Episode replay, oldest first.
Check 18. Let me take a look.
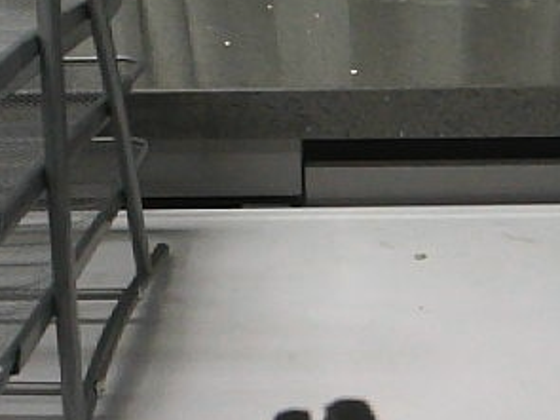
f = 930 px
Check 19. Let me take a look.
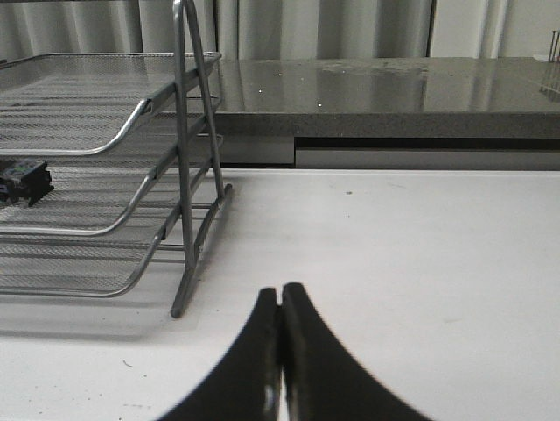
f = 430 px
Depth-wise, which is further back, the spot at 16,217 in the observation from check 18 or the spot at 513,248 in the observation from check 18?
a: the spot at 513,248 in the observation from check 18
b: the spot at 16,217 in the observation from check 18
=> a: the spot at 513,248 in the observation from check 18
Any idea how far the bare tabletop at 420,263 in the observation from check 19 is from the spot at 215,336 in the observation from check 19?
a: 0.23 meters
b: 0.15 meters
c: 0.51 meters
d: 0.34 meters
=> a: 0.23 meters
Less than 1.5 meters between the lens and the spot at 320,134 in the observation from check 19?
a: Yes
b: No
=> a: Yes
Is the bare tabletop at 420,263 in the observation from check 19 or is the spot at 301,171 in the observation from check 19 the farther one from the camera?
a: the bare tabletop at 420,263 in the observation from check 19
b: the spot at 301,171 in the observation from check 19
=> b: the spot at 301,171 in the observation from check 19
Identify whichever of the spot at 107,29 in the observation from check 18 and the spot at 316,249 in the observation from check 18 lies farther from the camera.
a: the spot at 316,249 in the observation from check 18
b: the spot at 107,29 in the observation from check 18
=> a: the spot at 316,249 in the observation from check 18
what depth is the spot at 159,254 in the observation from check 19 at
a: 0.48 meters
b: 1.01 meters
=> a: 0.48 meters
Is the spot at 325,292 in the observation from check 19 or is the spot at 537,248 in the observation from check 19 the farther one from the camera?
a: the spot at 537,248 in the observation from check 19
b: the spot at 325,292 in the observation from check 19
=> a: the spot at 537,248 in the observation from check 19
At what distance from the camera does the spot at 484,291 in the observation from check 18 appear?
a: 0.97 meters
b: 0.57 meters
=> b: 0.57 meters
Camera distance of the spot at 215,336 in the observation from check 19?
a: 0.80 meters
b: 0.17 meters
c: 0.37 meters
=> c: 0.37 meters
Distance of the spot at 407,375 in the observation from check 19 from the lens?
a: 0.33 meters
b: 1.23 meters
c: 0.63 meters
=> a: 0.33 meters
